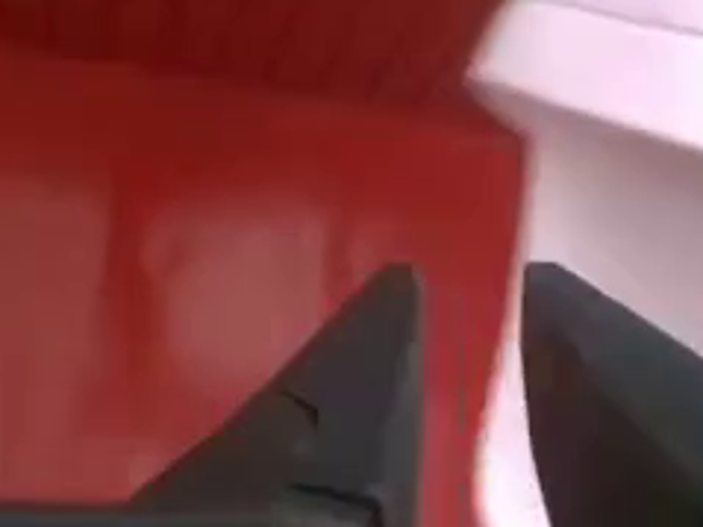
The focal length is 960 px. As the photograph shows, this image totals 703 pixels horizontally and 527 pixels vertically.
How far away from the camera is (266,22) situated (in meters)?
0.528

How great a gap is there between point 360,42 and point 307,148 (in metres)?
0.079

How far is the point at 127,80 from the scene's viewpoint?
1.853 ft

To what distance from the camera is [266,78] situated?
0.579 meters

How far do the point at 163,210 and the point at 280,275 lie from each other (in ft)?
0.250

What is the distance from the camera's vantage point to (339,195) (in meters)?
0.588

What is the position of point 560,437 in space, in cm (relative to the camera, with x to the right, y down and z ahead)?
(1.7, 1.4, 7.9)

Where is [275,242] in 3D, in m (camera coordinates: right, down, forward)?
(-0.044, -0.013, 0.562)

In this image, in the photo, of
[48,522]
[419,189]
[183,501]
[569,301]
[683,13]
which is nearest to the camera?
[48,522]

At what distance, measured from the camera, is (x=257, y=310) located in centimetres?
54.3

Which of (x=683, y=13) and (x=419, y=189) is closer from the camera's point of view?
(x=683, y=13)

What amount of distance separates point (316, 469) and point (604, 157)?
19.3 cm

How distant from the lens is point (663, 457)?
6.8 cm

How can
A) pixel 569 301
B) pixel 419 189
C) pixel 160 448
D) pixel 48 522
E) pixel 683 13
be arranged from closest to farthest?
pixel 48 522, pixel 569 301, pixel 683 13, pixel 160 448, pixel 419 189

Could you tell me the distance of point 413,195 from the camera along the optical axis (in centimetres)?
60.5

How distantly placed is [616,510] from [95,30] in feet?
1.692

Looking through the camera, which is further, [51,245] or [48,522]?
[51,245]

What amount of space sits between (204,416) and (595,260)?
11.93 inches

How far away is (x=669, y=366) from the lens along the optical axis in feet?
0.257

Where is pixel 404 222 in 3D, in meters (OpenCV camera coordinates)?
(0.033, -0.026, 0.597)

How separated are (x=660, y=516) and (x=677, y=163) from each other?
0.588 ft

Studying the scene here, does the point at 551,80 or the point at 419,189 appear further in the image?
the point at 419,189

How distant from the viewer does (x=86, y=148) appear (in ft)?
1.780
